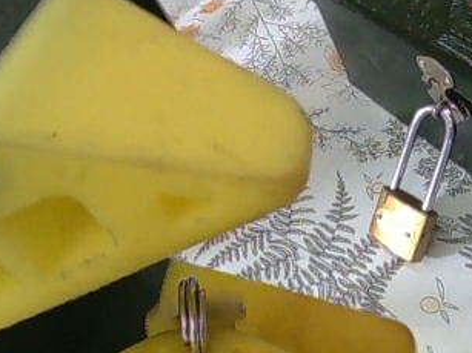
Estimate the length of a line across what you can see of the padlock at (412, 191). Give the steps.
Physical size ~ 7.4 cm
Endpoints: (394, 254), (438, 105)
Size in pixels = sqrt((438 - 394)**2 + (254 - 105)**2) = 155 px
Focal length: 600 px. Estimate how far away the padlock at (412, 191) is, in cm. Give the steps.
Depth = focal length * physical size / size in pixels = 600 * 7.4 / 155 = 28.6 cm
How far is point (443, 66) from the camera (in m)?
0.246
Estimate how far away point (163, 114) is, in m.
0.066
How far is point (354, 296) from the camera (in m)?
0.289
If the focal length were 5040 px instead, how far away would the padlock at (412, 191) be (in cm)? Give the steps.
Depth = focal length * physical size / size in pixels = 5040 * 7.4 / 155 = 240.6 cm
